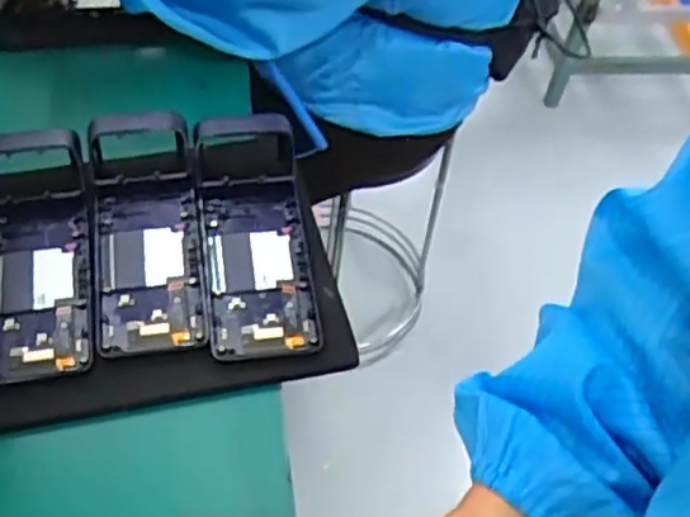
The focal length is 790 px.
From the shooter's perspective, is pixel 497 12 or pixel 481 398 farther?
pixel 497 12

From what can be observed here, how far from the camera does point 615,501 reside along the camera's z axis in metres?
0.324

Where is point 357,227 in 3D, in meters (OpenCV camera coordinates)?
(0.023, -0.064, 1.714)

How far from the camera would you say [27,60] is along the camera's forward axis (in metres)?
0.787

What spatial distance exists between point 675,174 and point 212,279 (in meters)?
0.356

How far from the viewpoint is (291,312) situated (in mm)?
587

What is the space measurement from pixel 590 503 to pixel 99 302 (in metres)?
0.391

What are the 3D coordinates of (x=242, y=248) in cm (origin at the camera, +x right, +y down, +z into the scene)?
(-8.2, -0.7, 62.8)

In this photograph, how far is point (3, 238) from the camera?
0.611 metres

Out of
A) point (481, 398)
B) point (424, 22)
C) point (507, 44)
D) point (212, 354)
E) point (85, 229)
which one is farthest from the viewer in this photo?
point (507, 44)

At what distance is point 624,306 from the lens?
1.175 feet

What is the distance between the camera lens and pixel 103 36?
2.704 ft

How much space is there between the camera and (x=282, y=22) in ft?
2.554

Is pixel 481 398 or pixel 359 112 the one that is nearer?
pixel 481 398

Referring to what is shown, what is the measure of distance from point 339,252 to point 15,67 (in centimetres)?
105.6

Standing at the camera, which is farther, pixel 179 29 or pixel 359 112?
pixel 359 112

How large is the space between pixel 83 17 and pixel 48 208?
0.290 m

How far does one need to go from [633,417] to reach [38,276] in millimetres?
446

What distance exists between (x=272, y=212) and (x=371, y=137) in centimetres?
38.7

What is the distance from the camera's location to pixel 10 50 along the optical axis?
2.583 feet

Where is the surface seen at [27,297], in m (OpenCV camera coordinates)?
(-0.241, 0.029, 0.581)

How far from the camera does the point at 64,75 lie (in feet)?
2.550

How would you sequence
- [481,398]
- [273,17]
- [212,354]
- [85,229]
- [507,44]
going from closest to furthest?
[481,398], [212,354], [85,229], [273,17], [507,44]
